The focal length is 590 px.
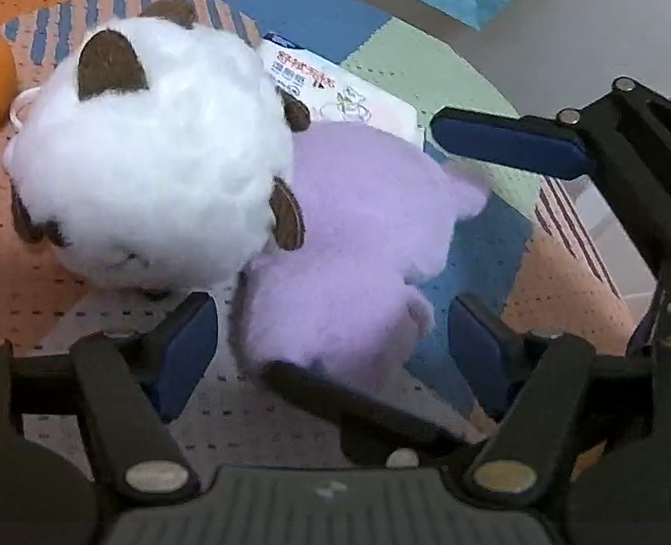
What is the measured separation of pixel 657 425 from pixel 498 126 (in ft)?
0.44

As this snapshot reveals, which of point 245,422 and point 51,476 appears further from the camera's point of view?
point 245,422

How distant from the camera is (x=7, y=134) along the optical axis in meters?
0.18

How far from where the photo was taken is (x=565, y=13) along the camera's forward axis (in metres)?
0.57

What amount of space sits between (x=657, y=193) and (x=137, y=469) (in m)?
0.15

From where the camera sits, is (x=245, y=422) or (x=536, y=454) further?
(x=245, y=422)

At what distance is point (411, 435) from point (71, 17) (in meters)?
0.22

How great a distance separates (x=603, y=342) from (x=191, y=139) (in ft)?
0.70

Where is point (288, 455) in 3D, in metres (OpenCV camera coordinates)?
(-0.013, 0.054, 0.168)

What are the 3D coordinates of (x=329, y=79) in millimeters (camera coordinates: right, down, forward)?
(-3, -80, 238)

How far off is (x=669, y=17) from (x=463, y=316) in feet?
1.67

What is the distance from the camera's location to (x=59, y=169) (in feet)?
0.41

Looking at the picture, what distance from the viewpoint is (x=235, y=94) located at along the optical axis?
0.466 ft

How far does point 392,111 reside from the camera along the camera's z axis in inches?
9.70

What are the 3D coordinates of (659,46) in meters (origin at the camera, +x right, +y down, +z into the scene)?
(0.319, -0.206, 0.485)

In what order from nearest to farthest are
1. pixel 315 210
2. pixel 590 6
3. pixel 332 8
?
pixel 315 210 < pixel 332 8 < pixel 590 6

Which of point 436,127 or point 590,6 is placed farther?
point 590,6

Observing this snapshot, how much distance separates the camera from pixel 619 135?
17.0cm

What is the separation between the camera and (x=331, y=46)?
296 mm

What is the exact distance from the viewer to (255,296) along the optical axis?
0.17 meters

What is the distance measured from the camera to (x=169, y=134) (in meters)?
0.13

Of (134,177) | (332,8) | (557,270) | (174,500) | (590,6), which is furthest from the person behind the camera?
(590,6)

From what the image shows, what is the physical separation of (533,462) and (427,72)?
295 millimetres
